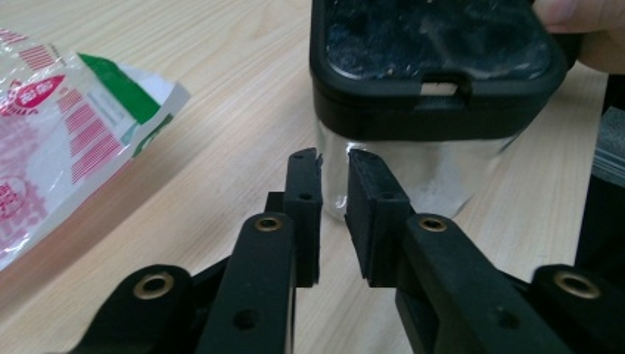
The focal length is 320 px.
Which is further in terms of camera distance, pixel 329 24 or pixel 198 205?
pixel 198 205

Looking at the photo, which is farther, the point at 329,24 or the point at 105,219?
the point at 105,219

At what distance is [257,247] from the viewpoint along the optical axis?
0.219 feet

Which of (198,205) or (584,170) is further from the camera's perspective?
(584,170)

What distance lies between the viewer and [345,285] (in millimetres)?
145

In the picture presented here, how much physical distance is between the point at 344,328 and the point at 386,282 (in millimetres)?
63

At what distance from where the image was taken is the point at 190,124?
195mm

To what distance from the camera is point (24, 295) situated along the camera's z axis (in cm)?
13.5

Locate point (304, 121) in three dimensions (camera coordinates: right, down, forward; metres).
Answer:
(-0.005, -0.035, 0.201)

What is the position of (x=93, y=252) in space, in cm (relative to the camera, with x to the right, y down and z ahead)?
(-10.1, 3.5, 14.7)

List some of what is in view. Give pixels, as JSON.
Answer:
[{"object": "black lid", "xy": [434, 44]}]

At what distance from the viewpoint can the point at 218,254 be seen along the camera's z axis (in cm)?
14.9

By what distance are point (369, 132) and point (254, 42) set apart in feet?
0.594

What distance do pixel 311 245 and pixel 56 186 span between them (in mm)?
107

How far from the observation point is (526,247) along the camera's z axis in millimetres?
159

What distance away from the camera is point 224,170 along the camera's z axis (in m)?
0.177

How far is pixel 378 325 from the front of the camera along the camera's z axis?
136 millimetres

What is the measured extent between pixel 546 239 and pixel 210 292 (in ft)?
0.556
